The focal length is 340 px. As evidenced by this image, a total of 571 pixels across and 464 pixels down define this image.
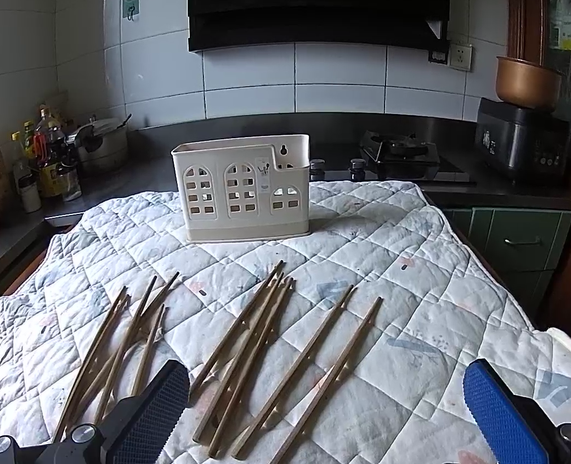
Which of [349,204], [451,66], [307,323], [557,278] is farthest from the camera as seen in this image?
[451,66]

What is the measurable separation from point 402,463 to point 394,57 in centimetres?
124.9

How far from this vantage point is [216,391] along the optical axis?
0.262 metres

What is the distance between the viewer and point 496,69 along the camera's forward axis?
3.469ft

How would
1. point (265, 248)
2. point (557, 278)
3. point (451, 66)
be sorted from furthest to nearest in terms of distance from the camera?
1. point (451, 66)
2. point (557, 278)
3. point (265, 248)

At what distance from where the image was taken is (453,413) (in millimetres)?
218

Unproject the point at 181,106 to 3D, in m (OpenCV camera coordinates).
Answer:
(-0.396, -0.476, 1.176)

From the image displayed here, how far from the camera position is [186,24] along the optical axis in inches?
40.73

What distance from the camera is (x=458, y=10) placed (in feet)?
3.177

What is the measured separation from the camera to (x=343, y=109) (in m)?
1.182

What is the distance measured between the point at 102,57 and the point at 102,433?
56.29 inches

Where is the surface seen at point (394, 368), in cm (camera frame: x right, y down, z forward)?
(9.6, 12.0, 27.1)

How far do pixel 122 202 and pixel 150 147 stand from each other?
0.576m

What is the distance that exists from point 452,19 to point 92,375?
1.448 m

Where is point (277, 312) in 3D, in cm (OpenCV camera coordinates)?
(-0.9, 8.5, 35.1)

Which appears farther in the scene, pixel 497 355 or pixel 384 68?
pixel 384 68

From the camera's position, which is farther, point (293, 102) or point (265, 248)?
point (293, 102)

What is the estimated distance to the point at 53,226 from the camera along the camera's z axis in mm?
786

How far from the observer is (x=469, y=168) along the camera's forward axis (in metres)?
0.934

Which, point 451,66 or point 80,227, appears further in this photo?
point 451,66

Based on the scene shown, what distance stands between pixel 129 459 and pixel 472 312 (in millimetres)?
366

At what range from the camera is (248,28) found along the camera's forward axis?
99.4 centimetres

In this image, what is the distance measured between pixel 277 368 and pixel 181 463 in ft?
0.401
